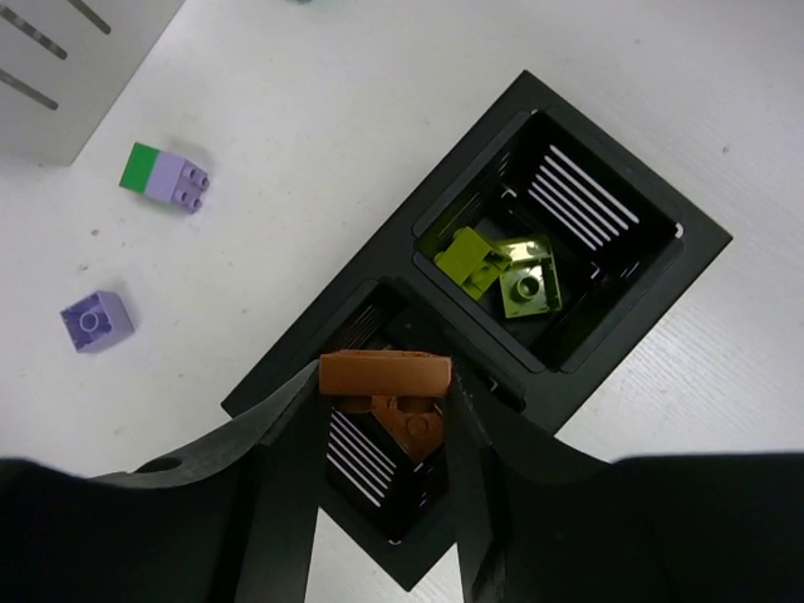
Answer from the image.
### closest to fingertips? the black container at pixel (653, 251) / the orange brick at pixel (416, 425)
black container

